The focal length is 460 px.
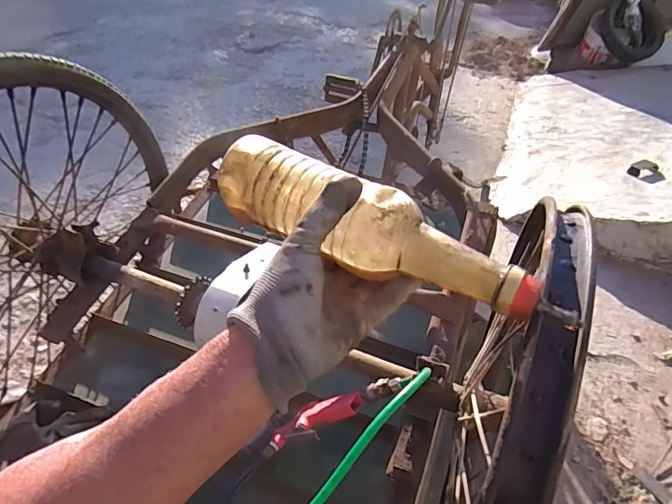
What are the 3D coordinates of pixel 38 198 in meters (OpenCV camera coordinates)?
(-0.489, -0.089, 0.773)

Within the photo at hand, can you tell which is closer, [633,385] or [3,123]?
[3,123]

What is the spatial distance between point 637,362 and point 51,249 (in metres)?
1.313

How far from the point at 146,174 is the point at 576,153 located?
1815mm

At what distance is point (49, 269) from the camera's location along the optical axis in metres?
0.748

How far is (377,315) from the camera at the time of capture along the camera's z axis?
0.370 meters

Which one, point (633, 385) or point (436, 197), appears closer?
point (436, 197)

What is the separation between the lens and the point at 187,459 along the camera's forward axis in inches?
11.23

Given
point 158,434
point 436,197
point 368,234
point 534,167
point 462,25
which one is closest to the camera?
point 158,434

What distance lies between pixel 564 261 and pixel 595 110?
101.52 inches

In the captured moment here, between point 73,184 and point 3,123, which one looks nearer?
point 3,123

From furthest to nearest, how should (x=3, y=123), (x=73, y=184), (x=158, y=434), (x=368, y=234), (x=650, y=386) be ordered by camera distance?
(x=650, y=386) > (x=73, y=184) > (x=3, y=123) > (x=368, y=234) > (x=158, y=434)

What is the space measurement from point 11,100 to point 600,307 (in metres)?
1.458

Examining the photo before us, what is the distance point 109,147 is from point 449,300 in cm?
65.2

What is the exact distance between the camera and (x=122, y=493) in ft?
0.896

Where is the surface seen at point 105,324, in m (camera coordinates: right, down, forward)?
(-0.395, 0.123, 0.801)

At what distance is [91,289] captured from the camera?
75.9cm

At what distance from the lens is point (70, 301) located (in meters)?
0.753

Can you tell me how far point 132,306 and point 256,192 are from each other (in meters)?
0.553

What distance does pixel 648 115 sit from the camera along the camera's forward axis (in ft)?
7.638

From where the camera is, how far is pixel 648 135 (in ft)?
6.830

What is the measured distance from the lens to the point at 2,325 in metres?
0.756

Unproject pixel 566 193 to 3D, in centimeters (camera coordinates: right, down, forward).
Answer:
(87.2, -21.9, 169.3)
